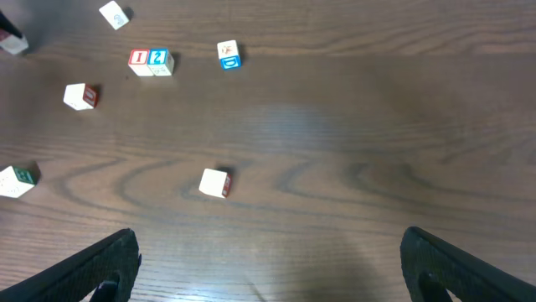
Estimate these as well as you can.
Would the cube at (x=214, y=185) go between two walls 0.06 meters apart? (yes/no) -> Yes.
What's the camera depth reading for the cube at (x=214, y=185), in m? Use a full sentence. -> From where the picture was taken, the cube at (x=214, y=185) is about 0.352 meters away.
